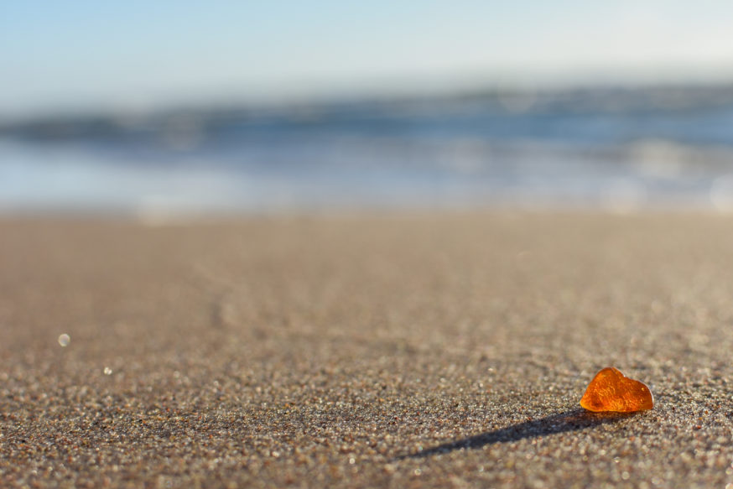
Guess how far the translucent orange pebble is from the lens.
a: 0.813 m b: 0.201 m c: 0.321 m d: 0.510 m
c
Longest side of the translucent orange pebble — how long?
0.018 m
